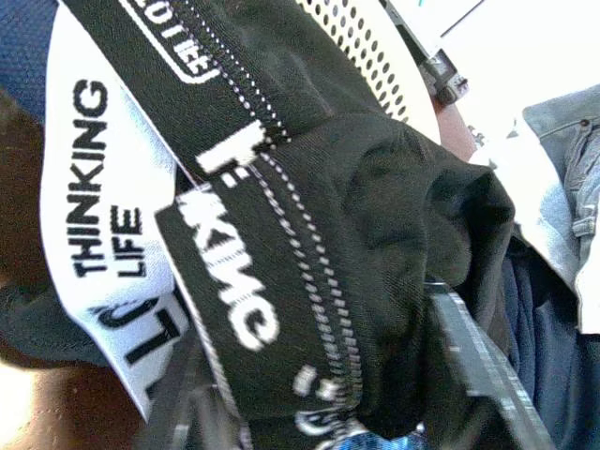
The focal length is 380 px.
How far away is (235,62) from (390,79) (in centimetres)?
26.1

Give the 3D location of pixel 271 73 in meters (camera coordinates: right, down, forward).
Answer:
(-0.008, -0.040, 0.101)

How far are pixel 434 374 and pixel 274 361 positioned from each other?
3.2cm

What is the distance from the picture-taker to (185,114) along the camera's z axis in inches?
3.78

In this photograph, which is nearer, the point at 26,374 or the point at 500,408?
the point at 500,408

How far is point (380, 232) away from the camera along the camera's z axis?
8.3cm

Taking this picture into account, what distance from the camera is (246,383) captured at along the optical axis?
0.226 feet

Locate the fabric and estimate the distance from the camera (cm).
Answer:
[375,244], 8.3 cm

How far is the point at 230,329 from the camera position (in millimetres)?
67

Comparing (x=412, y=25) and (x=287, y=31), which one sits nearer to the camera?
(x=287, y=31)

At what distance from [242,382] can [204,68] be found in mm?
76

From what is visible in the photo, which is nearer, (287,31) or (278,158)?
(278,158)

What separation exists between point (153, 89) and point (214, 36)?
22mm

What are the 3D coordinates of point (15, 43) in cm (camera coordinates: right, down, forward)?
(-7.7, -4.8, 10.2)

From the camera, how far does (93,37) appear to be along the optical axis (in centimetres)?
10.1

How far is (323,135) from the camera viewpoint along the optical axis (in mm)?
80

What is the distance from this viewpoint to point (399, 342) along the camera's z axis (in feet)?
0.262

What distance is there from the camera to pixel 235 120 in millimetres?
95
